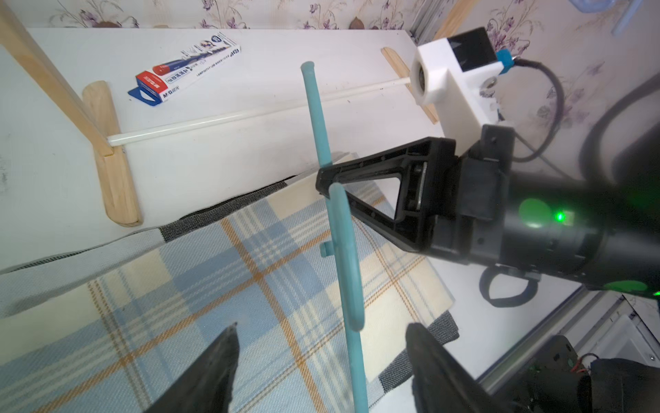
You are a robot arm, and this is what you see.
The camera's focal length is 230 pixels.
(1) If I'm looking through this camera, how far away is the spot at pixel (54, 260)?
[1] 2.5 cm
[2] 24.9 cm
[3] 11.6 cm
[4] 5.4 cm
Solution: [2] 24.9 cm
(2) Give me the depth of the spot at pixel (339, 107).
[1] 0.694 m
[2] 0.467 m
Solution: [2] 0.467 m
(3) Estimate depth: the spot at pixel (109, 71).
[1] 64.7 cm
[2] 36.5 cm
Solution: [2] 36.5 cm
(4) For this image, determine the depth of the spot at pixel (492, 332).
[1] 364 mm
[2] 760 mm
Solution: [1] 364 mm
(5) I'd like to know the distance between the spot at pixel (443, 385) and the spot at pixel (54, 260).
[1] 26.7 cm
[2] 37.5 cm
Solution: [2] 37.5 cm
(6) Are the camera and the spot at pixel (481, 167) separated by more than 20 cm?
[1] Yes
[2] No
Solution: [2] No
